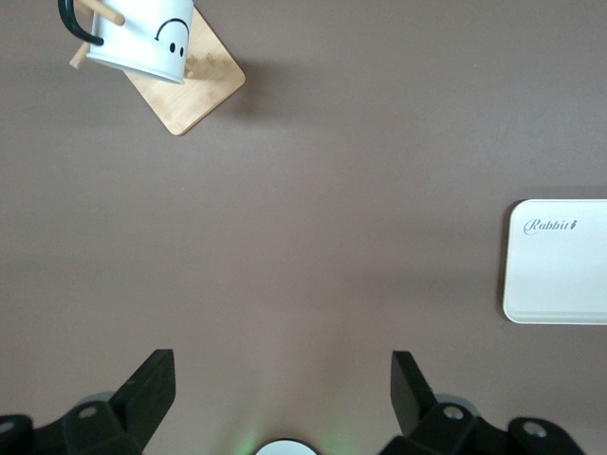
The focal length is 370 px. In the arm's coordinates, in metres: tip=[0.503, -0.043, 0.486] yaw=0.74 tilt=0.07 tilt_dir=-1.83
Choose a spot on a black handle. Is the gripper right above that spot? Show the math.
Black handle: pixel (93, 40)
Where the gripper would land: (317, 231)
Error right in the picture ~ -0.185 m
Error up in the picture ~ 0.212 m
Picture right, in the arm's axes = (cos(yaw), sin(yaw)) = (cos(0.74), sin(0.74)) = (0.738, 0.674)
Picture up, in the arm's axes = (-sin(yaw), cos(yaw)) = (-0.674, 0.738)
Move = error right * picture right + error up * picture up = -0.185 * (0.738, 0.674) + 0.212 * (-0.674, 0.738) = (-0.279, 0.032) m
New position = tip + move = (0.503, -0.043) + (-0.279, 0.032) = (0.224, -0.011) m
Distance to move = sqrt((-0.279)**2 + 0.032**2) = 0.281 m
Lined up (within 0.02 m)? 0.281 >= 0.02, so no
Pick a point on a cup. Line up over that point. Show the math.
Cup: pixel (146, 46)
Where the gripper would land: (317, 231)
Error right in the picture ~ -0.144 m
Error up in the picture ~ 0.210 m
Picture right, in the arm's axes = (cos(yaw), sin(yaw)) = (cos(0.74), sin(0.74)) = (0.738, 0.674)
Picture up, in the arm's axes = (-sin(yaw), cos(yaw)) = (-0.674, 0.738)
Move = error right * picture right + error up * picture up = -0.144 * (0.738, 0.674) + 0.210 * (-0.674, 0.738) = (-0.248, 0.058) m
New position = tip + move = (0.503, -0.043) + (-0.248, 0.058) = (0.255, 0.015) m
Distance to move = sqrt((-0.248)**2 + 0.058**2) = 0.255 m
Lined up before the move (within 0.02 m)? 0.255 >= 0.02, so no
